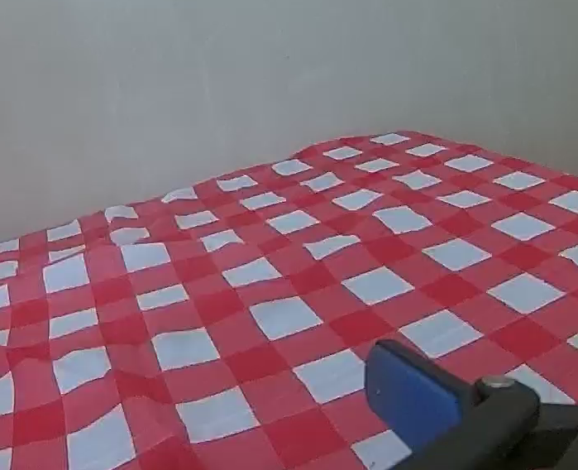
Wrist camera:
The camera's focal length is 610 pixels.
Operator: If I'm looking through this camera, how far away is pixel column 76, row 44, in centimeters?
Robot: about 51.1 centimeters
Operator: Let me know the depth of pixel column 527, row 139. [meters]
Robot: about 0.738 meters
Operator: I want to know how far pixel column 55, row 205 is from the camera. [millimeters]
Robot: about 544 millimeters
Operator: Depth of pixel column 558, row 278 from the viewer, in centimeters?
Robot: about 31.1 centimeters
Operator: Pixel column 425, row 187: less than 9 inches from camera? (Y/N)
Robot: N
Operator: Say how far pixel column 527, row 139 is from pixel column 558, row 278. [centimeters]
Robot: about 47.8 centimeters
